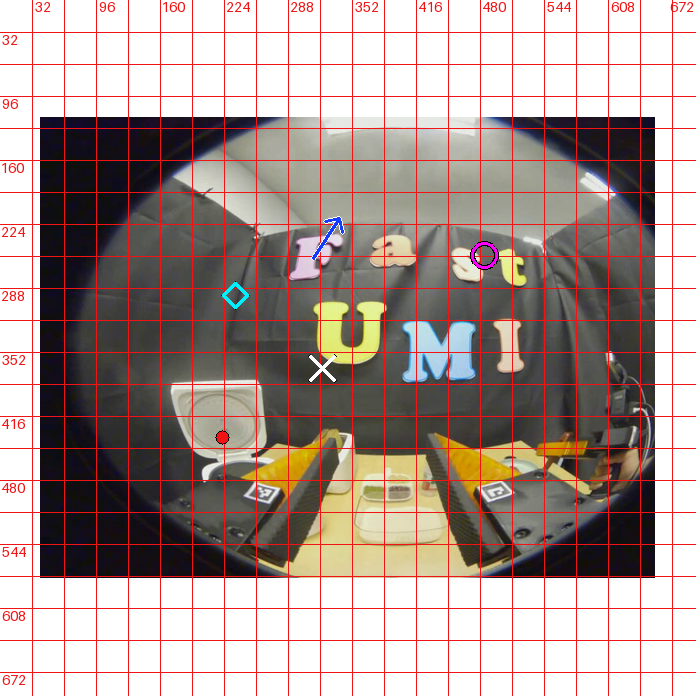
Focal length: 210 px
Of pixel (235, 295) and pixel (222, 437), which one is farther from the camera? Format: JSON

{"estimate": "pixel (235, 295)"}

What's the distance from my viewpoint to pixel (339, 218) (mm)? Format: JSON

{"estimate_mm": 2408}

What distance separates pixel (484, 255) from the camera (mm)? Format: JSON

{"estimate_mm": 889}

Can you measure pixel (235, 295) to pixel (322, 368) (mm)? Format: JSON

{"estimate_mm": 752}

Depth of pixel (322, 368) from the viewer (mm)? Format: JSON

{"estimate_mm": 993}

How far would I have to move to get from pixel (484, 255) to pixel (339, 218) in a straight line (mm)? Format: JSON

{"estimate_mm": 2334}

